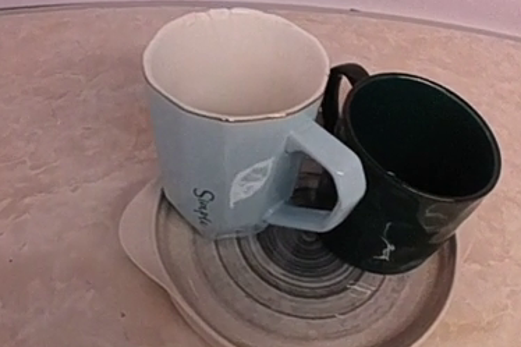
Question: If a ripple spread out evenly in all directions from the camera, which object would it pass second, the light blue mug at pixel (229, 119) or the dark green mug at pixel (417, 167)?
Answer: the dark green mug

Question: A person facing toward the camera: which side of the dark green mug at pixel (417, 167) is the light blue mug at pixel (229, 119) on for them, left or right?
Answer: right

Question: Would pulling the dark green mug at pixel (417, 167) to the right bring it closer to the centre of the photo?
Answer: no

